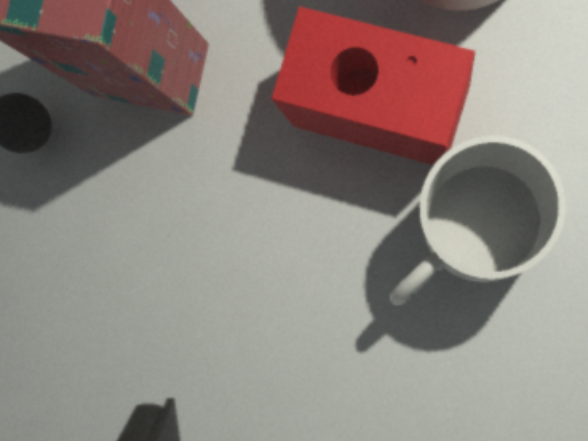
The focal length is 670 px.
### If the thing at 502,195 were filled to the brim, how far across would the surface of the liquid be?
76 mm

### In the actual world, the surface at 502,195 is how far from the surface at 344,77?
133 mm

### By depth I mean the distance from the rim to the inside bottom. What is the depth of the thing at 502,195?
69 mm

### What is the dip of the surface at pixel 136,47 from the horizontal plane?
90 deg

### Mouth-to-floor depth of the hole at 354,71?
38 mm

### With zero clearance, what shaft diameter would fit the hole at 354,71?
30 mm

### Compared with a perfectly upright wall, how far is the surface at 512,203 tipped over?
90 deg

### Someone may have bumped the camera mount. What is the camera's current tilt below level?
76 deg

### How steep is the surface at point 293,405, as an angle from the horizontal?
0 deg

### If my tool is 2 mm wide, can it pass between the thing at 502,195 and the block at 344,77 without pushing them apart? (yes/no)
yes

